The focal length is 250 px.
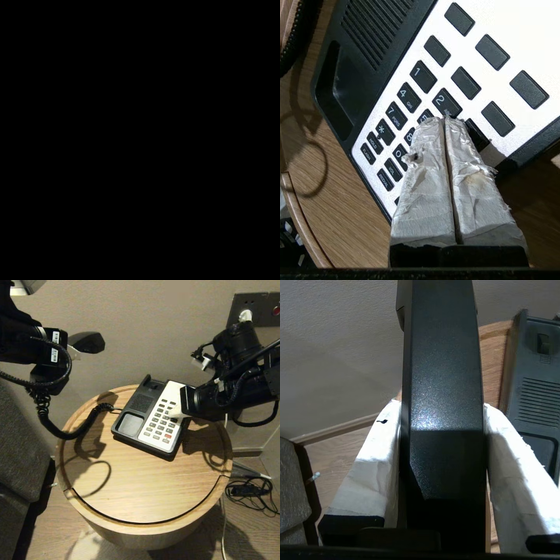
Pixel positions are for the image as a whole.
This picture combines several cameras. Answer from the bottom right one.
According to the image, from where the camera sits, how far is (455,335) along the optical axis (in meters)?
0.106

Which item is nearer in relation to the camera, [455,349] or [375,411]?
[455,349]

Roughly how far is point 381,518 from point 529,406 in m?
0.257

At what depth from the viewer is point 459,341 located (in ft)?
0.347

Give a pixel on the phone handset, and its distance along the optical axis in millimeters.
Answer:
(442,397), 97 millimeters

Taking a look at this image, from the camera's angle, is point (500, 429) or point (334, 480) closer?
point (500, 429)

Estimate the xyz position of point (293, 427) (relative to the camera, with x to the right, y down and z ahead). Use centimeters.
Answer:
(-37.4, 2.3, 73.7)

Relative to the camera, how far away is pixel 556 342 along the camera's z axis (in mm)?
298

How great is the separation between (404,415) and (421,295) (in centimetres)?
5.5

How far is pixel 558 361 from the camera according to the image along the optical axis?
0.935 ft

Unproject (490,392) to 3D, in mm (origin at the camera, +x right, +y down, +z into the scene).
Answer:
(91, -36, 331)

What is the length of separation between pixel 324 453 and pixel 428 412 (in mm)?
908

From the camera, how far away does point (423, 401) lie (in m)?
0.096

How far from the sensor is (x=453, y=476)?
88 mm

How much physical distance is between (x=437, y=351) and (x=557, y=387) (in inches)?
9.04

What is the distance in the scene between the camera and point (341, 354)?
0.465 meters

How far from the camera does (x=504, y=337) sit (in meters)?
0.349

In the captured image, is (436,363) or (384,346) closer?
(436,363)
